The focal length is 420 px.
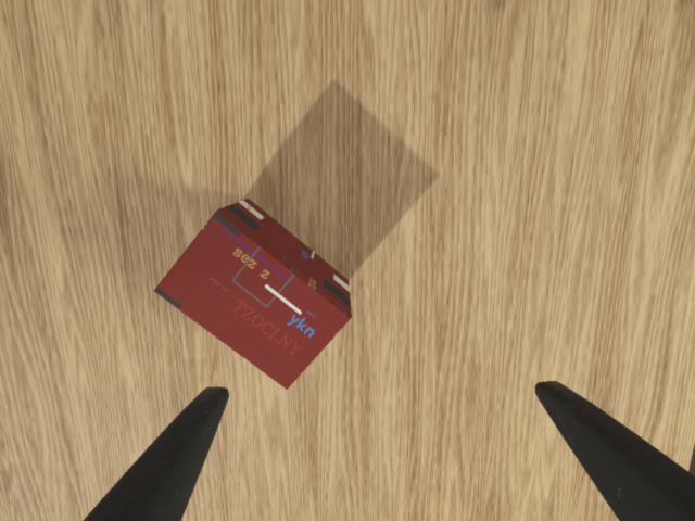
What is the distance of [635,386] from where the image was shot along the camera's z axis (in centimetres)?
28.4

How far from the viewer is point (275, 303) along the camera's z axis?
0.642ft

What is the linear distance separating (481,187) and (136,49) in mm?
210

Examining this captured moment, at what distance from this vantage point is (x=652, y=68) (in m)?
0.239

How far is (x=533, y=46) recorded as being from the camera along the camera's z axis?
0.236 m

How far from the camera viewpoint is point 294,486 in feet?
0.972

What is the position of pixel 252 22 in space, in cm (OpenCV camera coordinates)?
(-5.2, -13.0, 23.0)

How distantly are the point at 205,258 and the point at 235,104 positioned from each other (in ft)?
0.330

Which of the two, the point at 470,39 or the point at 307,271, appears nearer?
the point at 307,271

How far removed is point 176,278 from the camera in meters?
0.192

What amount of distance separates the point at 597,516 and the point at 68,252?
1.321ft

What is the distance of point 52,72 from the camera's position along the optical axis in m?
0.234

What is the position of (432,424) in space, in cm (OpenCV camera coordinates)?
(5.8, 11.2, 28.7)

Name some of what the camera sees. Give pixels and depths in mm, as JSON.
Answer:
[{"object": "box", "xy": [260, 291], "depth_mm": 194}]

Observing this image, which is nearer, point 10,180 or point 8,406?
point 10,180

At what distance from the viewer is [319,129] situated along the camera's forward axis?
243mm
